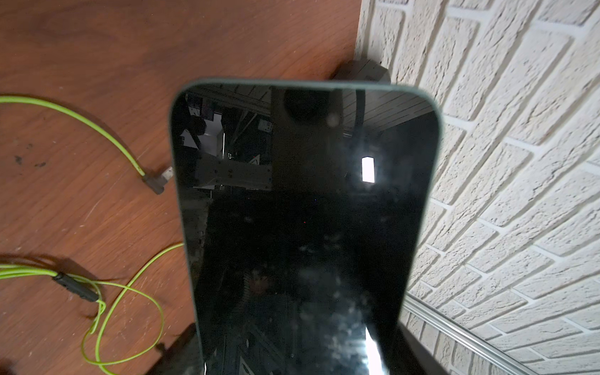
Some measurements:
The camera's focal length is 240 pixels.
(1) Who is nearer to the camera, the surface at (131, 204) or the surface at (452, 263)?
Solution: the surface at (131, 204)
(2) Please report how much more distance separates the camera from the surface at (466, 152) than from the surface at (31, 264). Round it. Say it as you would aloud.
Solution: twenty-eight centimetres
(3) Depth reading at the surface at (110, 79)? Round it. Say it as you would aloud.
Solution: thirteen centimetres
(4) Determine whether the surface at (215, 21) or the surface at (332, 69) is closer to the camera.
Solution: the surface at (215, 21)
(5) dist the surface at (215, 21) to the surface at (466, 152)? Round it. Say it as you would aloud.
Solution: forty-two centimetres
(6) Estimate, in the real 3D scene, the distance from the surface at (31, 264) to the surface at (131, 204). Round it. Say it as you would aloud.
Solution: six centimetres
